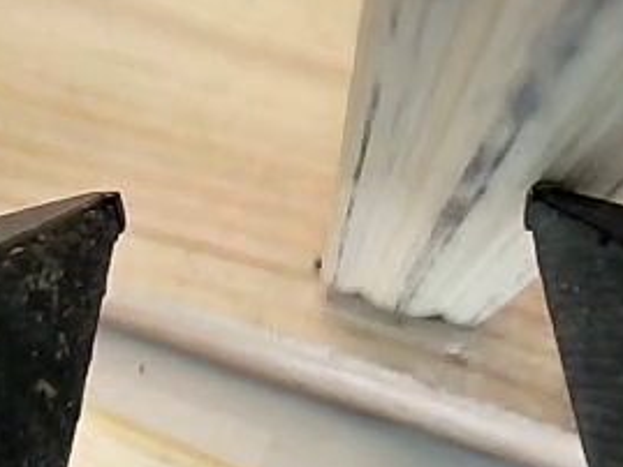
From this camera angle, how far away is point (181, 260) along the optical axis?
0.16 meters

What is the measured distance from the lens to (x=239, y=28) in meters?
0.20

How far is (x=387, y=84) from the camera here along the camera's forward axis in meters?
0.09

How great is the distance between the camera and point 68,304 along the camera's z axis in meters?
0.09

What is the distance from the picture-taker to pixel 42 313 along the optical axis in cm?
7.8

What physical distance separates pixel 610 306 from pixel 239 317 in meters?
0.10

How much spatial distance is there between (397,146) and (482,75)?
2.3 centimetres

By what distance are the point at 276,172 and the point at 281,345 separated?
45 millimetres

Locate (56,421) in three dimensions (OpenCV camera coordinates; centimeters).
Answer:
(-2.9, 2.1, 8.2)

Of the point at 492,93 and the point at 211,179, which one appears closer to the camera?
the point at 492,93

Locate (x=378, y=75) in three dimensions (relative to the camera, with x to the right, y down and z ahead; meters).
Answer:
(0.009, -0.021, 0.091)

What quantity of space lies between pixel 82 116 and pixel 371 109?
0.11 metres

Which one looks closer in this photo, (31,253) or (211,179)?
(31,253)

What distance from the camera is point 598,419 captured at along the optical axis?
80mm

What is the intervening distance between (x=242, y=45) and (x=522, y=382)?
11.6 centimetres

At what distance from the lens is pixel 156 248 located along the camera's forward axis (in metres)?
0.17

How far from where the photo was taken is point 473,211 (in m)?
0.11

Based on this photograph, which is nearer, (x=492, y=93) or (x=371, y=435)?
(x=492, y=93)

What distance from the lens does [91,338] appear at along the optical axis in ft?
0.30

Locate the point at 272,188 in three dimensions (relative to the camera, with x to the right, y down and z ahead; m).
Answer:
(-0.010, -0.011, 0.174)
